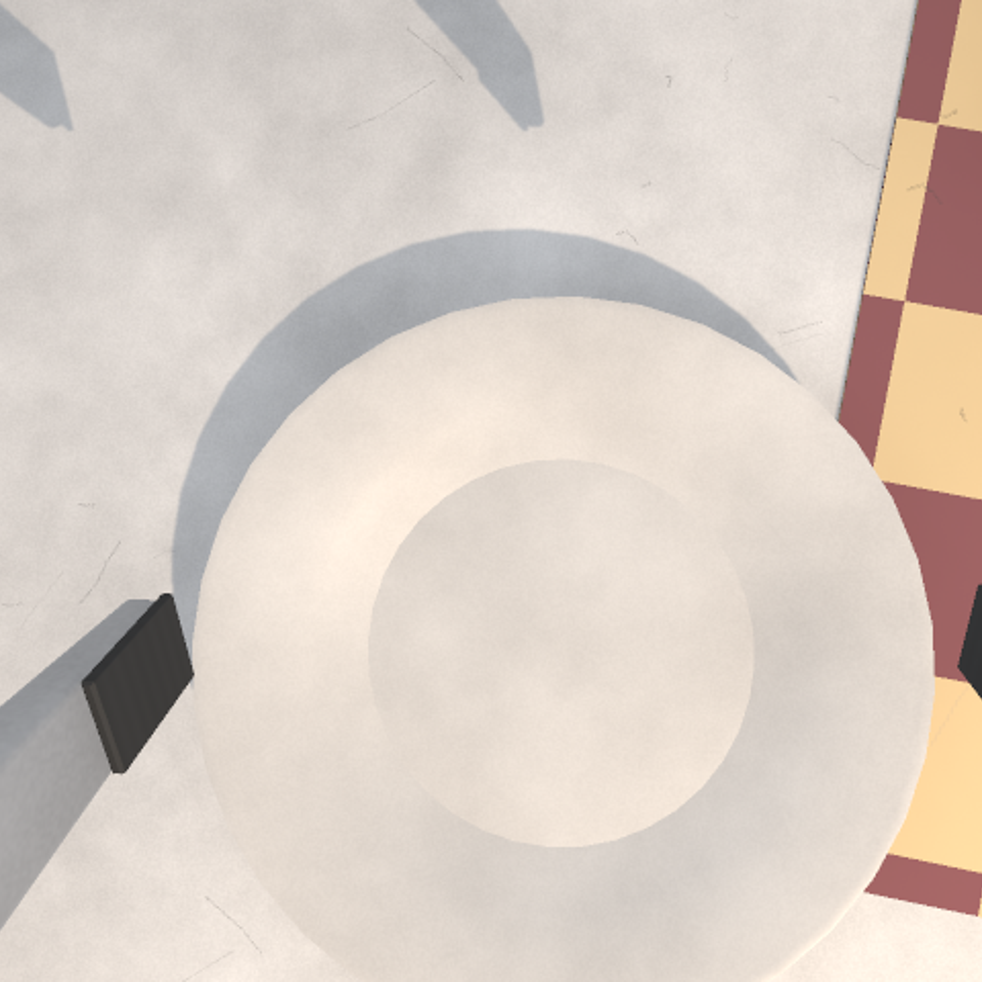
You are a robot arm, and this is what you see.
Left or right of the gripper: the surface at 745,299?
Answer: right
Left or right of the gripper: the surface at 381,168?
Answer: left
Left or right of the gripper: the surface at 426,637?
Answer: left
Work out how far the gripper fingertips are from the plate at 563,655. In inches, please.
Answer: 4.5
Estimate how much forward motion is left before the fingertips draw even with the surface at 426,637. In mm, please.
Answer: 93
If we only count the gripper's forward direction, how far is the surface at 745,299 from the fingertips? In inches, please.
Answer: 5.4
